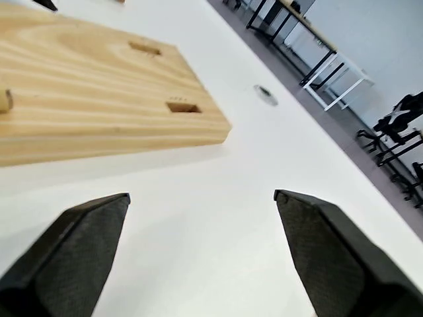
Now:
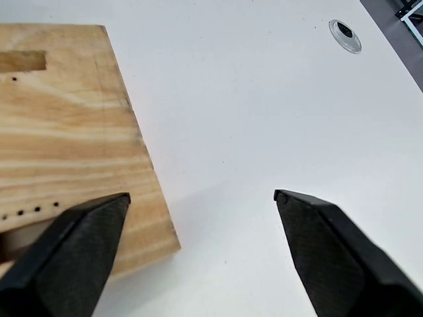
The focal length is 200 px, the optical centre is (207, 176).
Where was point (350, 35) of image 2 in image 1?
[269, 95]
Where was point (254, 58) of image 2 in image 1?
hidden
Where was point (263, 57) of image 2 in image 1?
hidden
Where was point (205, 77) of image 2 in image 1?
hidden
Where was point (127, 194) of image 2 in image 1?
on the gripper
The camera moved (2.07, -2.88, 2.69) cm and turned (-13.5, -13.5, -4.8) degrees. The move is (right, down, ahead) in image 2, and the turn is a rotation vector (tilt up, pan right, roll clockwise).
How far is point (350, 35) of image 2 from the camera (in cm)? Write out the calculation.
In image 1: (269, 95)
Lens distortion: small
With the camera's turn undone = (269, 95) rotated by (13.5, 13.5, 4.8) degrees = (352, 27)
Disparity in y = 27 − 35 = -8 px, too small to triangulate
Depth ≈ 26.3 cm
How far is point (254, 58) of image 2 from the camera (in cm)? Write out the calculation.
In image 1: hidden, so can't triangulate
Depth ≈ 19.6 cm
